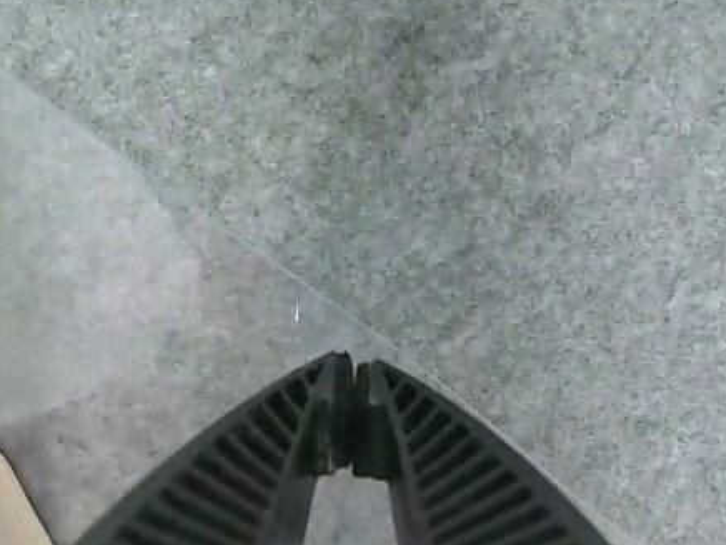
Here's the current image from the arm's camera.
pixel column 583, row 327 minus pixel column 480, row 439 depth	4.8 inches
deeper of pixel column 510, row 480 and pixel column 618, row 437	pixel column 618, row 437
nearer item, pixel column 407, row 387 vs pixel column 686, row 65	pixel column 407, row 387
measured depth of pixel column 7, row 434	10.0 inches
